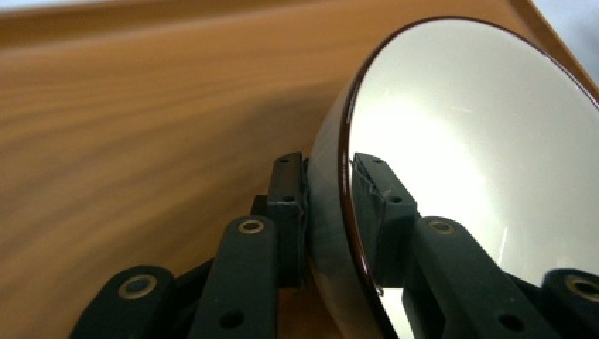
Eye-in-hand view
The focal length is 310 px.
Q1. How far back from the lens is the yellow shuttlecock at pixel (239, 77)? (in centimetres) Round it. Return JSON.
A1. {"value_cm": null}

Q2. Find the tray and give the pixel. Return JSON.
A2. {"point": [141, 106]}

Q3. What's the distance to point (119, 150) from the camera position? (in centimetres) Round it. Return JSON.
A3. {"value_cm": 11}

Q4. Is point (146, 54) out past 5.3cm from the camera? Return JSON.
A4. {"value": true}

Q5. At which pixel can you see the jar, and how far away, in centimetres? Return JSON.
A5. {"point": null, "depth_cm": null}

